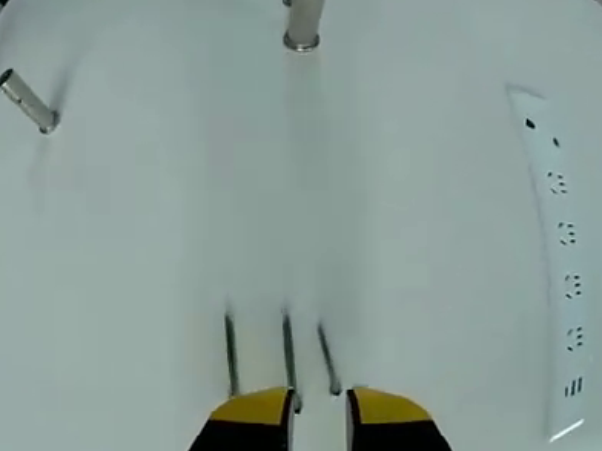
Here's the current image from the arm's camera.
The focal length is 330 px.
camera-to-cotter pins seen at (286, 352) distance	15.7 cm.
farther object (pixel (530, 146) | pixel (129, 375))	Pixel (530, 146).
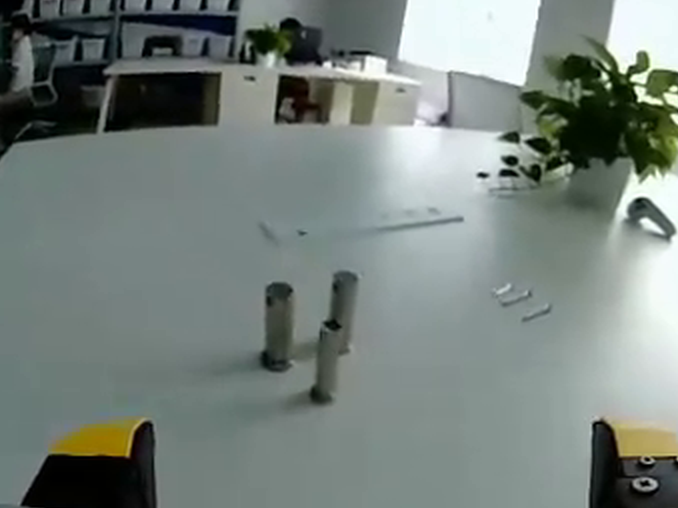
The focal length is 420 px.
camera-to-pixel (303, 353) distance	32.3 cm.
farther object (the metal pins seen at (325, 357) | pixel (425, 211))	Pixel (425, 211).
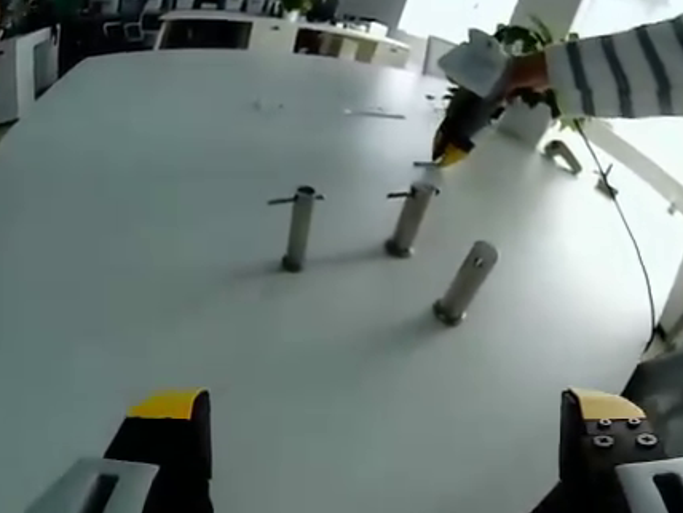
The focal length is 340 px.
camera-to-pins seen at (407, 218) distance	26.7 cm.
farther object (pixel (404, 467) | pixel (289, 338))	Pixel (289, 338).
